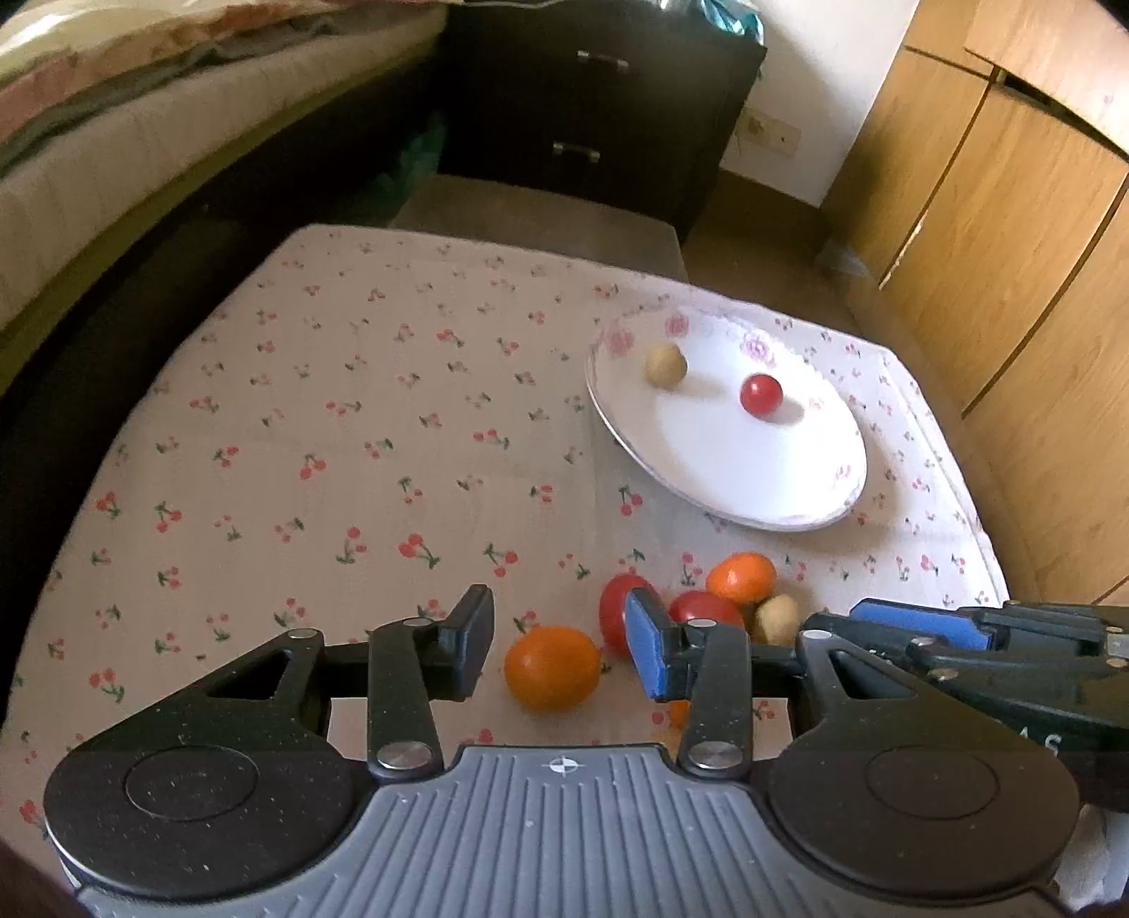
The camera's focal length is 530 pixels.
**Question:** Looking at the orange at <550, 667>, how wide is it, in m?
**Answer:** approximately 0.037 m

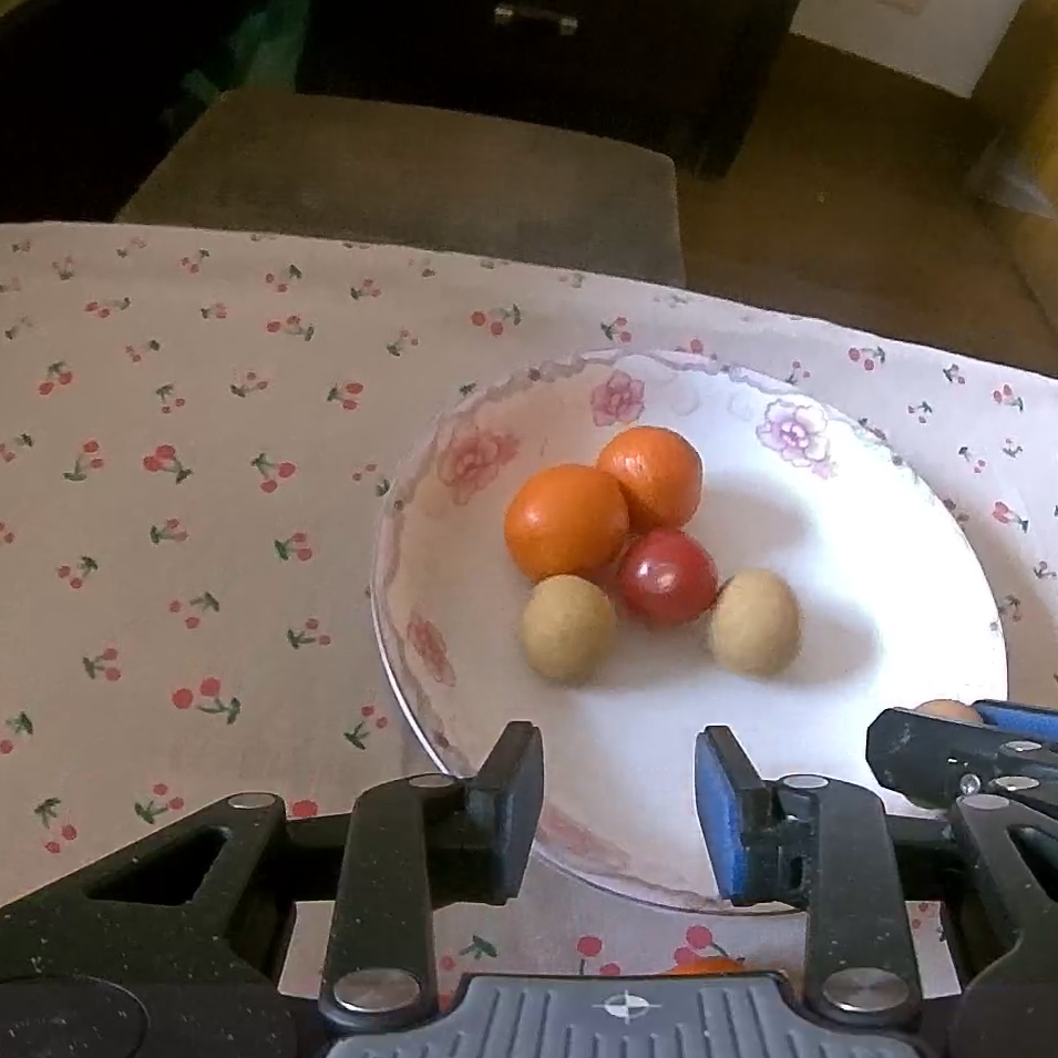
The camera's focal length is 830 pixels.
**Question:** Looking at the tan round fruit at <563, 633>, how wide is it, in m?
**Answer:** approximately 0.024 m

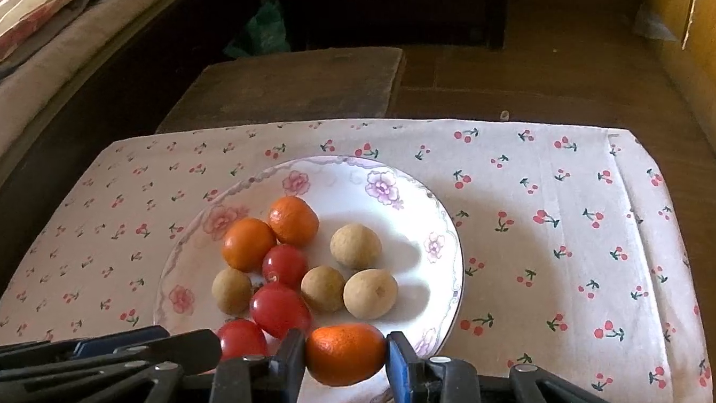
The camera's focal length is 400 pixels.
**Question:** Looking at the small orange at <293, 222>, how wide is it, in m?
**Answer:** approximately 0.034 m

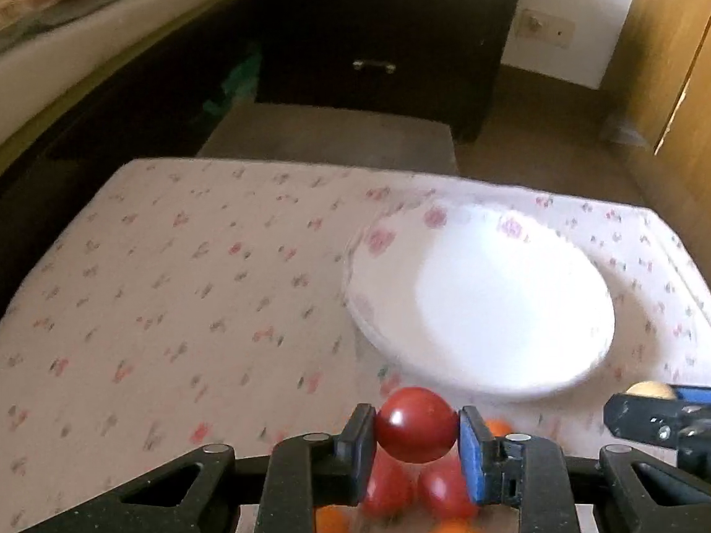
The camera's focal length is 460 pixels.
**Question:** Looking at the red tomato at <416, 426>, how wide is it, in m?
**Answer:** approximately 0.026 m

